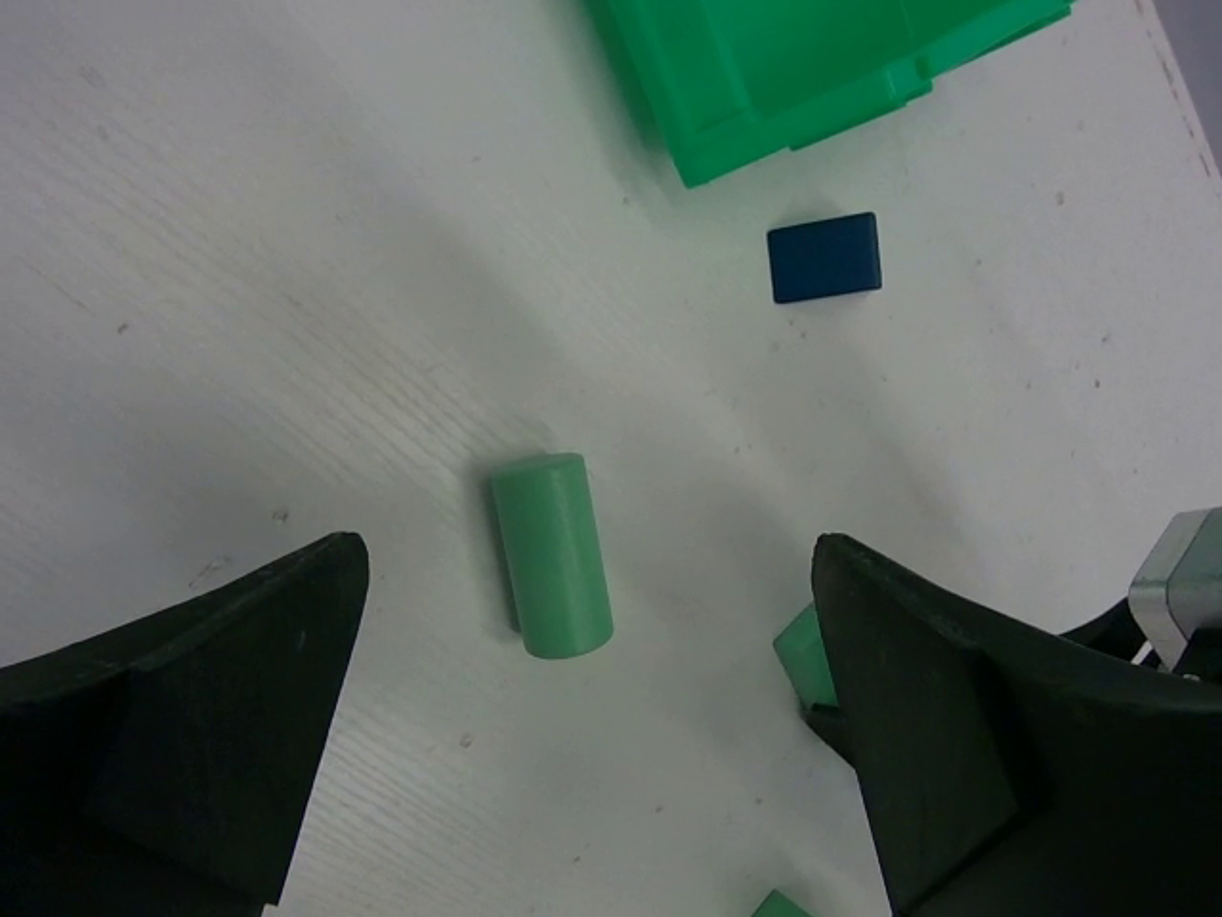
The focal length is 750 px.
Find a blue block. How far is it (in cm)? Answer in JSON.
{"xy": [821, 258], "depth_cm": 28.9}
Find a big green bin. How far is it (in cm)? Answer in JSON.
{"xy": [802, 79], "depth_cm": 22.2}
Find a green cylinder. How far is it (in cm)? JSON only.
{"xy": [550, 554], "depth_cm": 21.9}
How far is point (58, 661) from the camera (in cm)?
8.6
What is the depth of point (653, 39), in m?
0.223
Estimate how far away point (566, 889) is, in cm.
25.4
